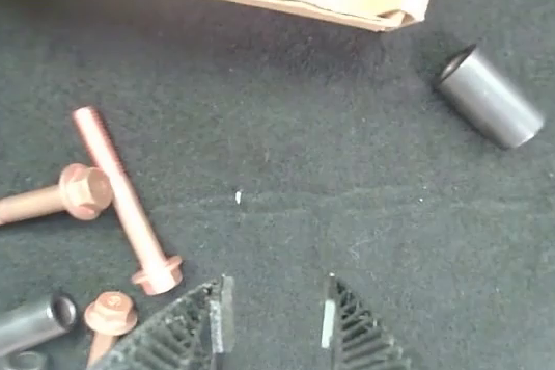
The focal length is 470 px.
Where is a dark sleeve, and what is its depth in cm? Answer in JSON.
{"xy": [490, 97], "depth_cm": 16.2}
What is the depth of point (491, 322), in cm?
19.6
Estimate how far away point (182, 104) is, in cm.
18.6
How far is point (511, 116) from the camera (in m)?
0.16
